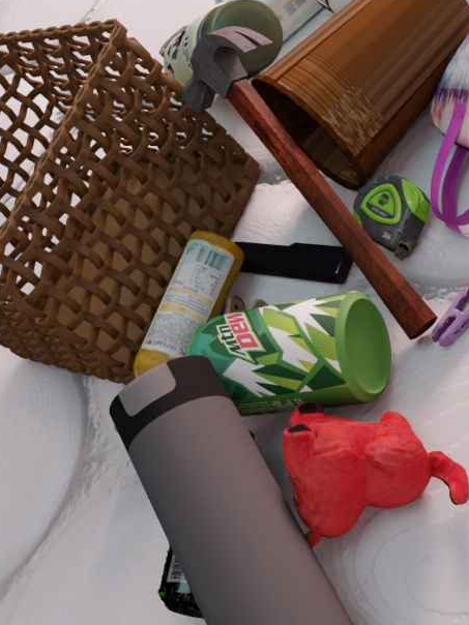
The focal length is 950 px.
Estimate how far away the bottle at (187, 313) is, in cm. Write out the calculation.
Opposite edges: (202, 230), (136, 378)
Physical span ≈ 13.9 cm
Span in pixels = √((202 - 136)² + (378 - 230)²) = 162 px
Depth = focal length · physical span / span in pixels = 950 · 13.9 / 162 = 81.5 cm
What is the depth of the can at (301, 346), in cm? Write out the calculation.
Opposite edges: (187, 355), (385, 323)
Physical span ≈ 15.5 cm
Span in pixels = √((385 - 187)² + (355 - 323)²) = 201 px
Depth = focal length · physical span / span in pixels = 950 · 15.5 / 201 = 73.3 cm
